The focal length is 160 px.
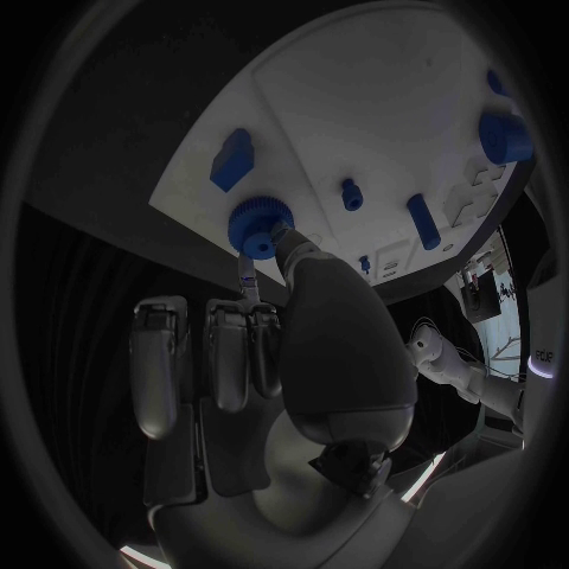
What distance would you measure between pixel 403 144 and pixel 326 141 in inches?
2.02

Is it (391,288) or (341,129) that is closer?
(341,129)

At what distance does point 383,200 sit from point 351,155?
0.052 meters

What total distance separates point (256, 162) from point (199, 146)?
0.037 m

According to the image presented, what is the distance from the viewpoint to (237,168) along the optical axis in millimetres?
68

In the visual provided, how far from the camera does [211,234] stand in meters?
0.146

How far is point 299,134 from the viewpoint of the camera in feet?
0.219

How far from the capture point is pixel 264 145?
0.269 feet

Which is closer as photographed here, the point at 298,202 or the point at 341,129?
the point at 341,129

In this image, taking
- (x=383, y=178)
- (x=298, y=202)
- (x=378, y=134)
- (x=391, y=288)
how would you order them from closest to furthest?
(x=378, y=134)
(x=383, y=178)
(x=298, y=202)
(x=391, y=288)

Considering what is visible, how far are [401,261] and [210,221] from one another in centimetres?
28.2

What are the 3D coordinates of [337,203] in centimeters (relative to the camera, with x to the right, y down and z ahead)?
(4.3, -4.9, 11.0)

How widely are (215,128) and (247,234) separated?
7.5 centimetres

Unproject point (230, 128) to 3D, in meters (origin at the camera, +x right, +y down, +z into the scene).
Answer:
(-0.028, -0.070, 0.070)

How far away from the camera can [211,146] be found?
0.077 m

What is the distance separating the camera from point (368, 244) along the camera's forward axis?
193mm

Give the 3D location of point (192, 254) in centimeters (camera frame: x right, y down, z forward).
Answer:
(-11.0, -2.9, 18.0)

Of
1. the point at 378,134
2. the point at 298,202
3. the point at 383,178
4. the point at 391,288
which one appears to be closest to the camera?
the point at 378,134

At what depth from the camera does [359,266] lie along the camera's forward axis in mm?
243

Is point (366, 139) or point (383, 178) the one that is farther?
point (383, 178)

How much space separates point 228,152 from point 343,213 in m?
0.095

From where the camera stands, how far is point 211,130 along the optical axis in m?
0.069

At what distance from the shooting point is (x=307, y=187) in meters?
0.113
